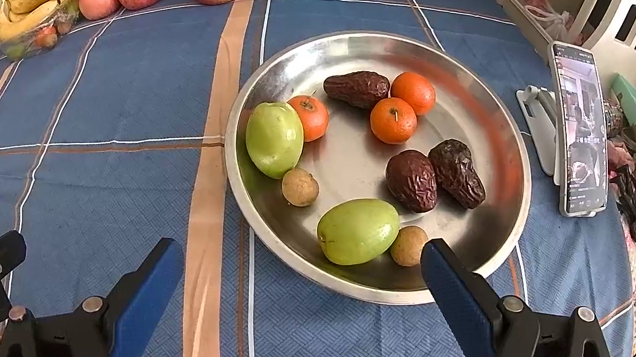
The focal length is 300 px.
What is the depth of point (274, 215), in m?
0.19
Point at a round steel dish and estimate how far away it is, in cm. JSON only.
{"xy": [349, 162], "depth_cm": 22.5}
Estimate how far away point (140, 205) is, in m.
0.20
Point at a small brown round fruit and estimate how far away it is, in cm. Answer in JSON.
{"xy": [300, 187], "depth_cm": 19.0}
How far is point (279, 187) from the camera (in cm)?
20.6
